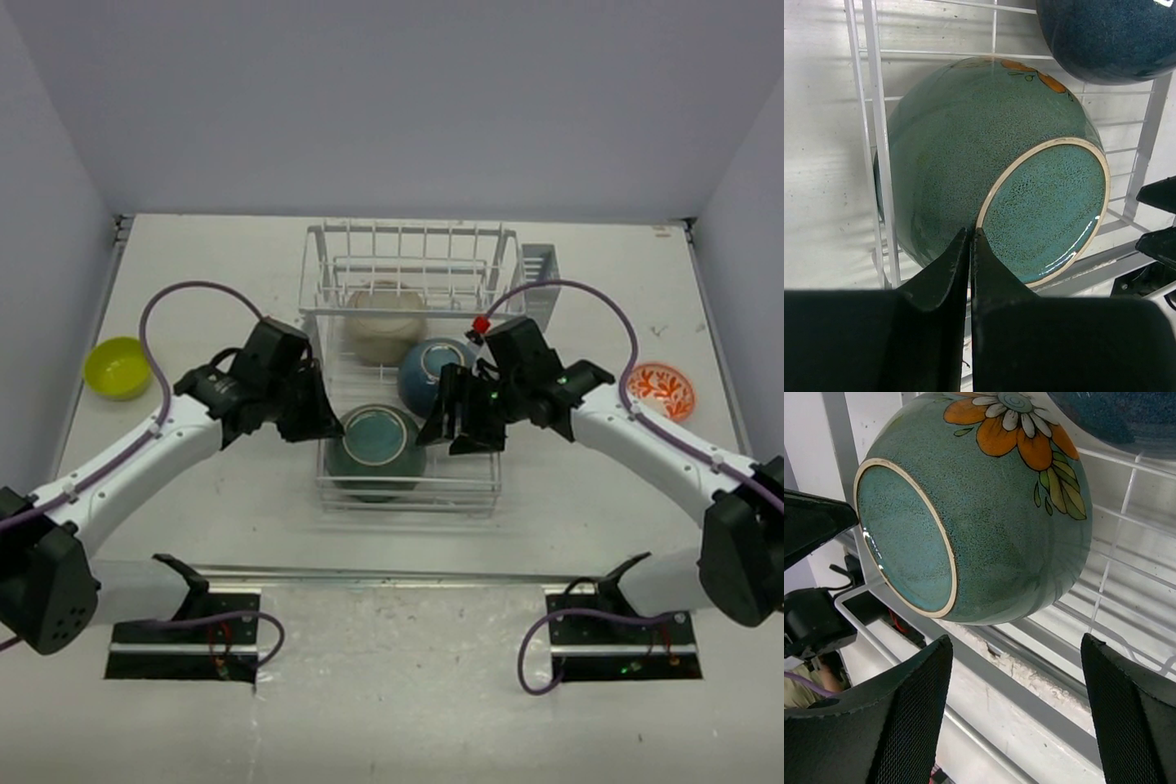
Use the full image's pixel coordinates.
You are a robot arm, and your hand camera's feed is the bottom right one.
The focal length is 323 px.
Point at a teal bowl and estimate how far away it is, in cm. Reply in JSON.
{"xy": [998, 515], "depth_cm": 14.5}
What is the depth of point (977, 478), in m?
0.14
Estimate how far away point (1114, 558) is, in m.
0.23
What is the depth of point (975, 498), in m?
0.14
